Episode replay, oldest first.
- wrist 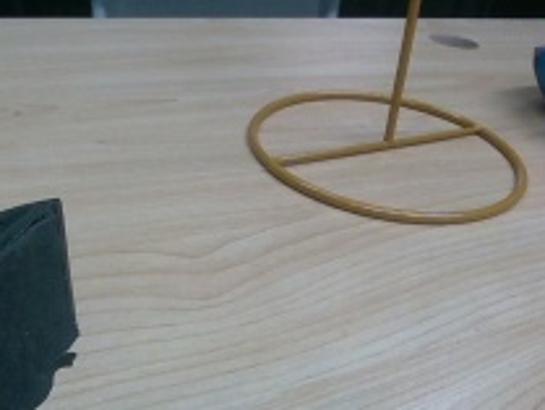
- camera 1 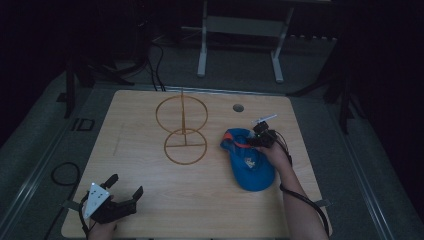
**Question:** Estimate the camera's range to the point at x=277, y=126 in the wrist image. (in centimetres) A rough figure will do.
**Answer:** 34cm.

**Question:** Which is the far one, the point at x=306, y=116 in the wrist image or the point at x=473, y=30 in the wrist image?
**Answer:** The point at x=473, y=30 in the wrist image.

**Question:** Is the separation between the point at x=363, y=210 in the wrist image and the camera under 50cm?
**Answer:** Yes.

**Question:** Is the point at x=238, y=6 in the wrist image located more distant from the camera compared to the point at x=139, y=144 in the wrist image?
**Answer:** Yes.

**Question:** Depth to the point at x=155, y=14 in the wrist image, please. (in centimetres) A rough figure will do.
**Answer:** 174cm.

